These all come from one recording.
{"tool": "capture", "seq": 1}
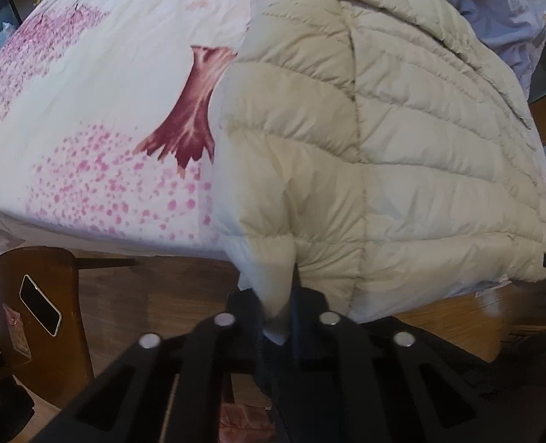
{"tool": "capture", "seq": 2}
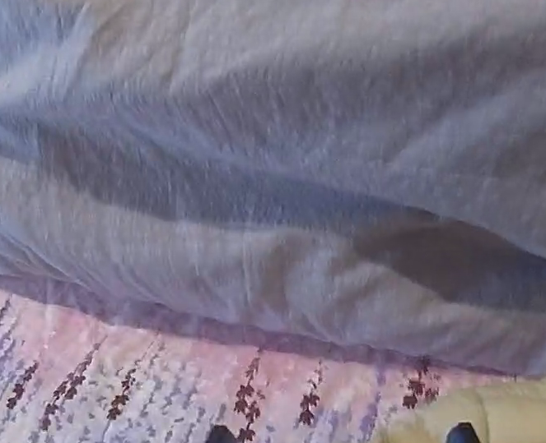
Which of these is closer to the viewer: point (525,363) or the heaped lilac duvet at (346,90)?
the heaped lilac duvet at (346,90)

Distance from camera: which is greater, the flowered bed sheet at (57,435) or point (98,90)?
the flowered bed sheet at (57,435)

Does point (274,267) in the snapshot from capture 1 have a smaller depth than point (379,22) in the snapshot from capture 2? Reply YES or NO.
YES

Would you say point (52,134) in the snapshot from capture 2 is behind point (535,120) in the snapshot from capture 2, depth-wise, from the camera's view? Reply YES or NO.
YES

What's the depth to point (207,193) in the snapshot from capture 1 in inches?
roughly 5.0 in

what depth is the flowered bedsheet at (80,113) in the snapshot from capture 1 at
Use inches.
roughly 4.5 in

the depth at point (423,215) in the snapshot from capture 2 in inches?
roughly 9.4 in

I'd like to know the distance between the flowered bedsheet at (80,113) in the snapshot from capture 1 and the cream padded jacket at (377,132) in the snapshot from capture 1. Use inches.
roughly 7.8 in

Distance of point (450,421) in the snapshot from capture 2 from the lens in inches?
roughly 8.8 in

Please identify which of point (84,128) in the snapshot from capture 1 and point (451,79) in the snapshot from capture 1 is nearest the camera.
point (84,128) in the snapshot from capture 1

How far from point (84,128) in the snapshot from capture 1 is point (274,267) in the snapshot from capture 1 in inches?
roughly 5.7 in

